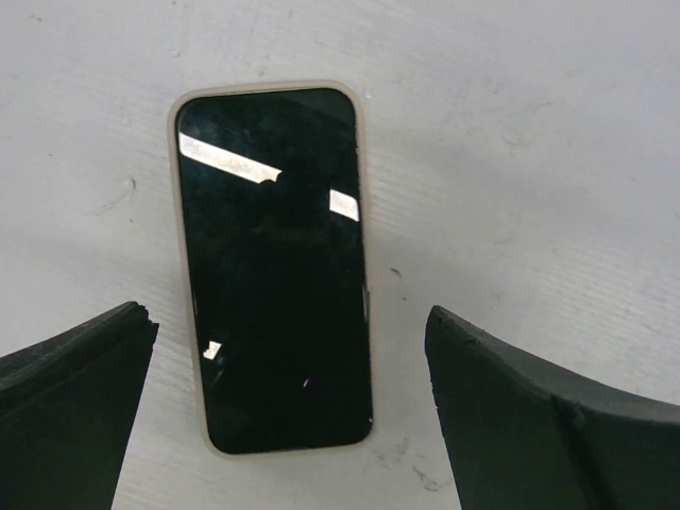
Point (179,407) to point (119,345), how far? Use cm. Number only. 9.0
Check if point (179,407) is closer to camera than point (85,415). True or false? False
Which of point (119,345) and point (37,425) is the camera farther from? point (119,345)
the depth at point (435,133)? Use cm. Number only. 19.4
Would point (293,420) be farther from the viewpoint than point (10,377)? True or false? True
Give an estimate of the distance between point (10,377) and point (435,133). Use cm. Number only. 16.8
